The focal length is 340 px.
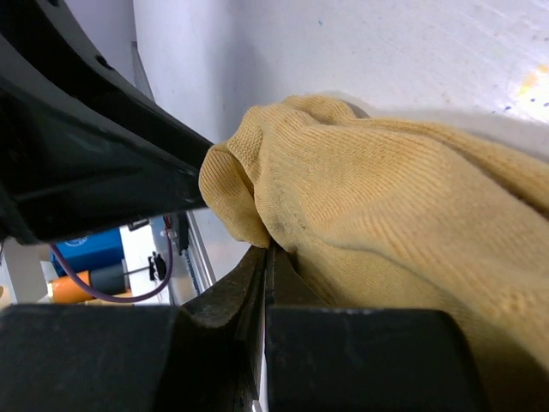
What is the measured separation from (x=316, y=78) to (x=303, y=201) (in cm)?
4.0

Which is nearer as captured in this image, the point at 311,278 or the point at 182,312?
the point at 182,312

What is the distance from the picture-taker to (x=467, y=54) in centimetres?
6.1

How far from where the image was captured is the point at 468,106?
6.2 centimetres

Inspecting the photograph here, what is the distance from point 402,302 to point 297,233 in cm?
4.1

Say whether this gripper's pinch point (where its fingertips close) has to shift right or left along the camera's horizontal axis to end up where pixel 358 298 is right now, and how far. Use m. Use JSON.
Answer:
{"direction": "right", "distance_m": 0.026}

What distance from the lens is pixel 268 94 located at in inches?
5.40

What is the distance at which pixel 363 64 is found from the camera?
85 mm

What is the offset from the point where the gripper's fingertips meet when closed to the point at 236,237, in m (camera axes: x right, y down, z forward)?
(-0.013, -0.005, -0.015)

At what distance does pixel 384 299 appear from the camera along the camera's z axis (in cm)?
8.3

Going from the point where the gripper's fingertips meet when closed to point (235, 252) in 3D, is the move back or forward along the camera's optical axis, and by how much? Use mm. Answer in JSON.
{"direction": "forward", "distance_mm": 78}

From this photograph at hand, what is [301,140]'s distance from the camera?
0.090 m

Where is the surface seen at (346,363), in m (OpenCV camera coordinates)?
(0.006, 0.014, 0.030)

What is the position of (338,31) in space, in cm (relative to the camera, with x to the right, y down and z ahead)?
(1.5, -4.7, 9.1)

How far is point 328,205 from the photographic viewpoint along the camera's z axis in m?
0.083

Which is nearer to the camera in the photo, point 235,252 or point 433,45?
point 433,45

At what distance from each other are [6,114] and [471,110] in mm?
158

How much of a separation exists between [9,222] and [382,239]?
0.153 meters

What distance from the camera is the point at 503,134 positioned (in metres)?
0.058

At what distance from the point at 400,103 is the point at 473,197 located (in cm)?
3.1

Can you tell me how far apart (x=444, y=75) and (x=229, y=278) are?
0.074 m

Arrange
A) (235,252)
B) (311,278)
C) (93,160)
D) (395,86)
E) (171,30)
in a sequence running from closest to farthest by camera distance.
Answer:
(395,86) < (311,278) < (93,160) < (235,252) < (171,30)

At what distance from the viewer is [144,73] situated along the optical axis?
50.6 cm

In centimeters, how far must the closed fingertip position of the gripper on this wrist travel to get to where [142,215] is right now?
5.9

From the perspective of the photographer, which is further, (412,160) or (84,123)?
(84,123)

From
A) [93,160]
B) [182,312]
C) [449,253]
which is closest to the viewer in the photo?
[182,312]

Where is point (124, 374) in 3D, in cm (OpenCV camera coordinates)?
(-1.4, 1.5, 3.0)
